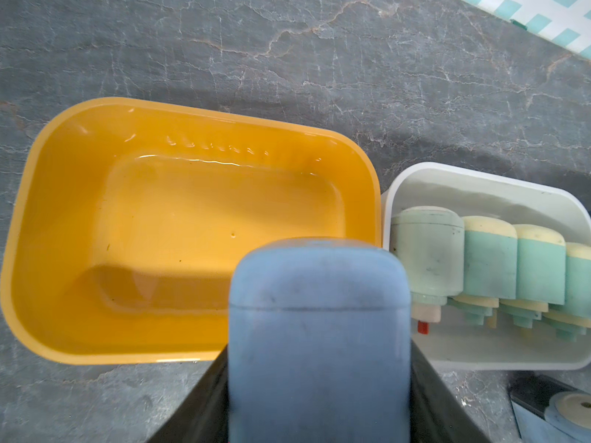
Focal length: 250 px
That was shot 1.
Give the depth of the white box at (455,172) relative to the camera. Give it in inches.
~8.5 inches.
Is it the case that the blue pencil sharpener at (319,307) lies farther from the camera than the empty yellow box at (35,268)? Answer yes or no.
No.
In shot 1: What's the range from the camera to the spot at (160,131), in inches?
~8.3 inches.
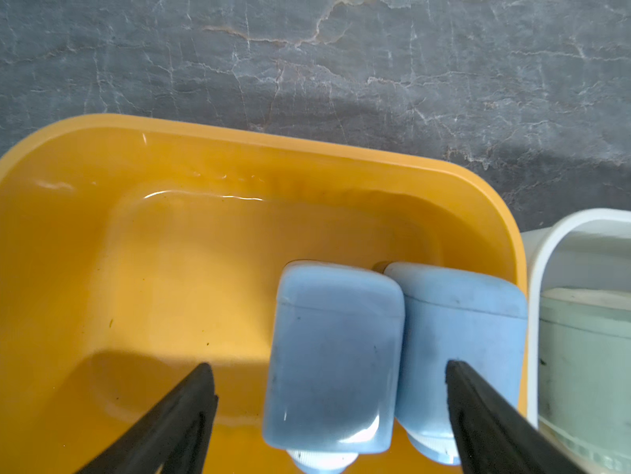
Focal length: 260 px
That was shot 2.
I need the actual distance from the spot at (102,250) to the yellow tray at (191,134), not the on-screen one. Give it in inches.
~4.0 inches.
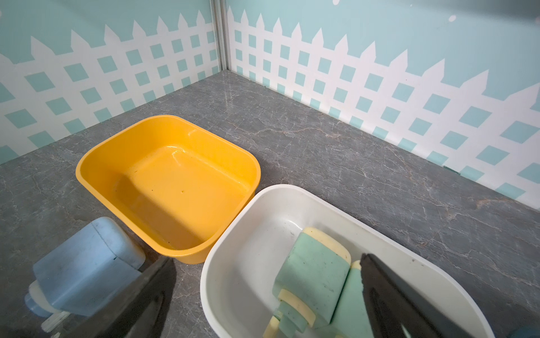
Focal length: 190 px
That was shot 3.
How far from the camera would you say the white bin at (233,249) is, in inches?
~9.1 inches.
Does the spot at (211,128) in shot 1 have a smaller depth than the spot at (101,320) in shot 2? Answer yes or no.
No.
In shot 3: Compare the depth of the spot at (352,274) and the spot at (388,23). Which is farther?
The spot at (388,23).
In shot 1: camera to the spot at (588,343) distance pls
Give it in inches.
~8.7 inches.
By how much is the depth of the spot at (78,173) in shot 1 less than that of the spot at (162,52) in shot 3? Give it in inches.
12.2 inches.
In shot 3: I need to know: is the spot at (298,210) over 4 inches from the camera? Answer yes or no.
Yes.
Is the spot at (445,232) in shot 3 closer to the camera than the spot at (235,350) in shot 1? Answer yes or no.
No.
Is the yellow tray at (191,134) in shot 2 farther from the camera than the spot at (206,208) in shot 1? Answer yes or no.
No.
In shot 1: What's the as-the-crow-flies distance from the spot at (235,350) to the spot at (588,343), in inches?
~13.7 inches.
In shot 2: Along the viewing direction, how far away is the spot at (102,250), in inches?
~6.4 inches.
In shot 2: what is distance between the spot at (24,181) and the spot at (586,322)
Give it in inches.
~9.9 inches.
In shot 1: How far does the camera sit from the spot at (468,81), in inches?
~12.2 inches.
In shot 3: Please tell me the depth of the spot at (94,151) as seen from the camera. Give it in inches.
~11.1 inches.
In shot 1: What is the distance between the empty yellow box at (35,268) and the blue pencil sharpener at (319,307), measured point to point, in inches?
~8.0 inches.
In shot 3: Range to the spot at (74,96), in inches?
~16.4 inches.
